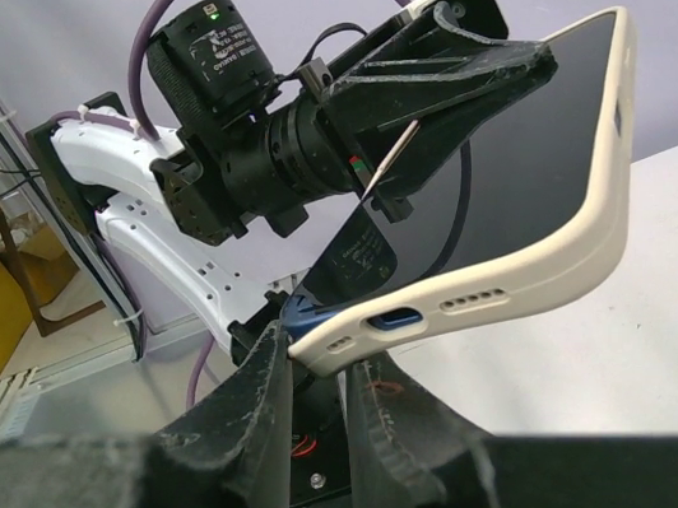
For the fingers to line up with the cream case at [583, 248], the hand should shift 1.7in to the right.
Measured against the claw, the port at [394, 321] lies right.
